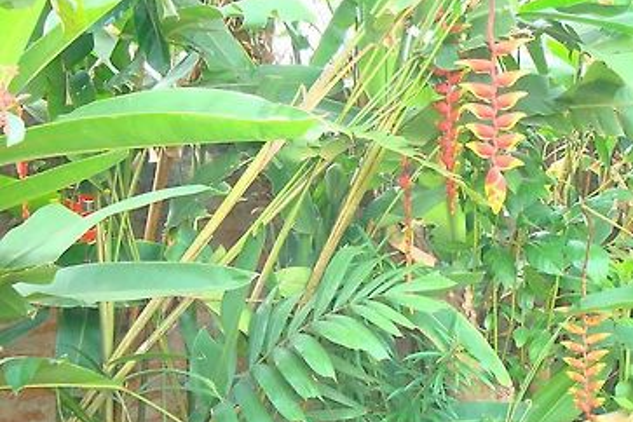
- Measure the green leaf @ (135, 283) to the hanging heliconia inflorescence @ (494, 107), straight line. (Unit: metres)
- The distance is about 0.824 metres.
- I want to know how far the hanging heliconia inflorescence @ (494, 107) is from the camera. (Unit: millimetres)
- 3047 millimetres, roughly.
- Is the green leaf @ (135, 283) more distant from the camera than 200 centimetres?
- Yes.
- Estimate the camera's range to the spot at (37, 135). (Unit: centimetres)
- It's 259.4 centimetres away.
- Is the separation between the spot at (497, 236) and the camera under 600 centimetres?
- Yes.
